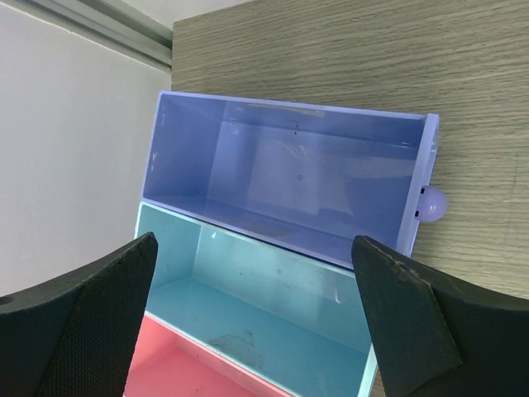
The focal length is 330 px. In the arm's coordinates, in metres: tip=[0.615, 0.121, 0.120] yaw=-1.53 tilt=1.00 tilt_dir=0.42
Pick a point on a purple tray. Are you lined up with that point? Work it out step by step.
Purple tray: at (297, 178)
Where the gripper would land if it went straight down: (311, 231)
Error right in the picture ≈ -0.020 m
Error up in the picture ≈ 0.037 m
Picture right, in the arm's axes = (cos(yaw), sin(yaw)) = (cos(-1.53), sin(-1.53)) = (0.041, -0.999)
Picture up, in the arm's axes = (-sin(yaw), cos(yaw)) = (0.999, 0.041)
Move = error right × picture right + error up × picture up = -0.020 × (0.041, -0.999) + 0.037 × (0.999, 0.041) = (0.036, 0.021) m
Goal = tip + move = (0.615, 0.121) + (0.036, 0.021) = (0.651, 0.142) m
Distance to move = √(0.036² + 0.021²) = 0.042 m
Lined up (within 0.02 m)? 0.042 ≥ 0.02, so no
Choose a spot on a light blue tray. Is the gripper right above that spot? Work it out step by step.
Light blue tray: at (274, 307)
Where the gripper would land if it went straight down: (311, 231)
Error right in the picture ≈ -0.043 m
Error up in the picture ≈ -0.063 m
Picture right, in the arm's axes = (cos(yaw), sin(yaw)) = (cos(-1.53), sin(-1.53)) = (0.041, -0.999)
Picture up, in the arm's axes = (-sin(yaw), cos(yaw)) = (0.999, 0.041)
Move = error right × picture right + error up × picture up = -0.043 × (0.041, -0.999) + (-0.063) × (0.999, 0.041) = (-0.065, 0.040) m
Goal = tip + move = (0.615, 0.121) + (-0.065, 0.040) = (0.550, 0.161) m
Distance to move = √((-0.065)² + 0.040²) = 0.076 m
Lined up (within 0.02 m)? 0.076 ≥ 0.02, so no
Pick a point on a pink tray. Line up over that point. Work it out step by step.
Pink tray: at (190, 364)
Where the gripper would land if it went straight down: (311, 231)
Error right in the picture ≈ -0.123 m
Error up in the picture ≈ -0.124 m
Picture right, in the arm's axes = (cos(yaw), sin(yaw)) = (cos(-1.53), sin(-1.53)) = (0.041, -0.999)
Picture up, in the arm's axes = (-sin(yaw), cos(yaw)) = (0.999, 0.041)
Move = error right × picture right + error up × picture up = -0.123 × (0.041, -0.999) + (-0.124) × (0.999, 0.041) = (-0.129, 0.118) m
Goal = tip + move = (0.615, 0.121) + (-0.129, 0.118) = (0.486, 0.239) m
Distance to move = √((-0.129)² + 0.118²) = 0.175 m
Lined up before moving (within 0.02 m)? 0.175 ≥ 0.02, so no
